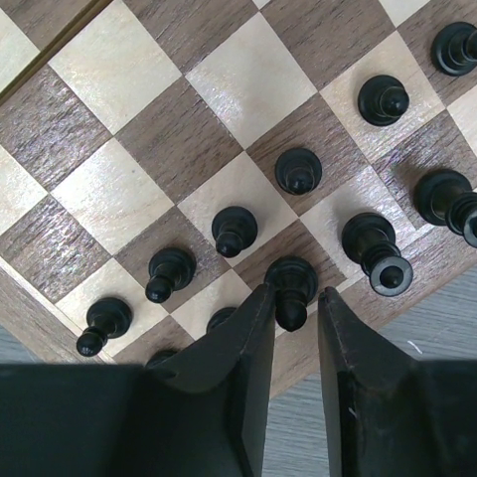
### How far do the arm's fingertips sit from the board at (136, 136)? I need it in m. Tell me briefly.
The gap between the jaw tips and the board at (136, 136) is about 0.074 m.

